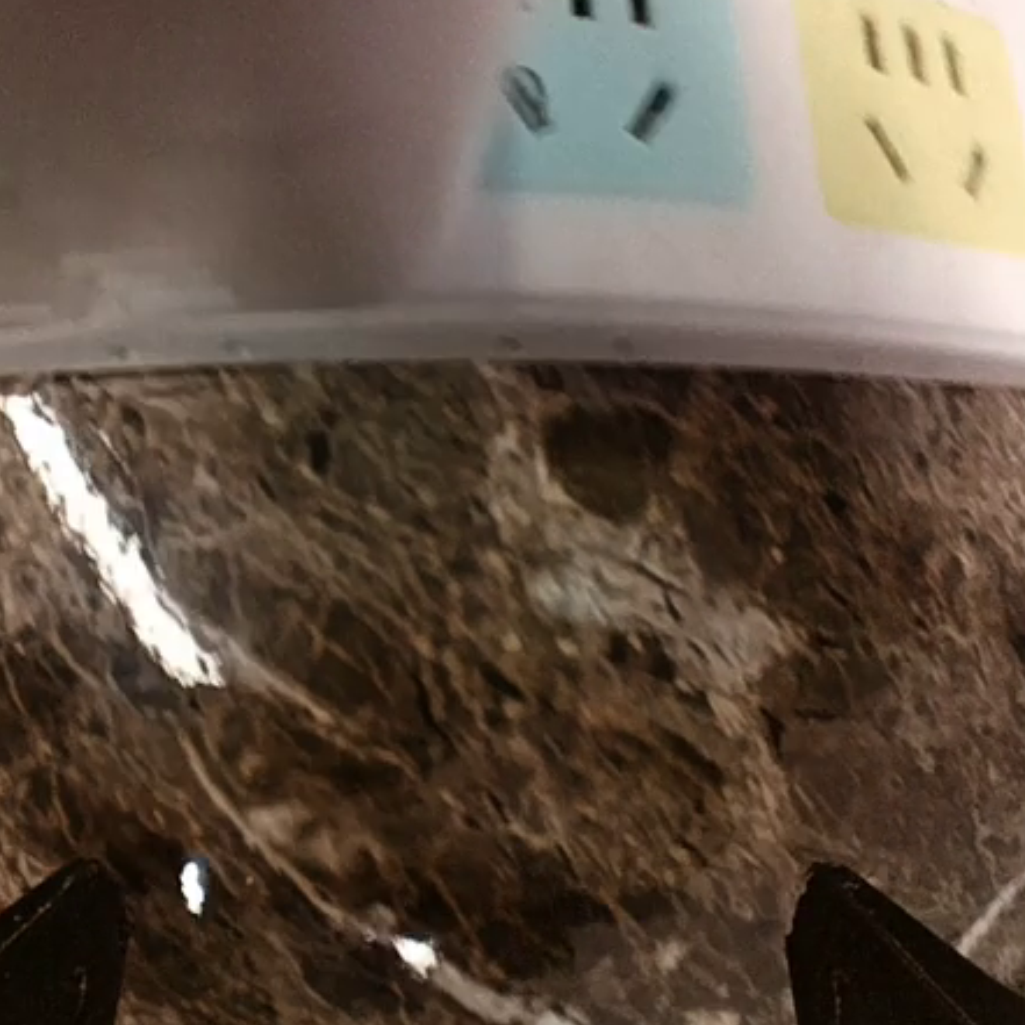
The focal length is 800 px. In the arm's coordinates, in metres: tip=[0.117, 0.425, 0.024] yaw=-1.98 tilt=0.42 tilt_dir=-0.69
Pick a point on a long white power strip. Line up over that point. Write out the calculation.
Long white power strip: pixel (935, 166)
Where the gripper would land: (451, 881)
Error right in the picture ≈ 0.053 m
Error up in the picture ≈ 0.093 m
Picture right, in the arm's axes = (cos(yaw), sin(yaw)) = (cos(-1.98), sin(-1.98)) = (-0.398, -0.917)
Picture up, in the arm's axes = (-sin(yaw), cos(yaw)) = (0.917, -0.398)
Move = error right × picture right + error up × picture up = 0.053 × (-0.398, -0.917) + 0.093 × (0.917, -0.398) = (0.064, -0.086) m
Target = tip + move = (0.117, 0.425) + (0.064, -0.086) = (0.181, 0.339) m
Distance to move = √(0.064² + (-0.086)²) = 0.107 m
Lined up already (within 0.02 m)? 0.107 ≥ 0.02, so no
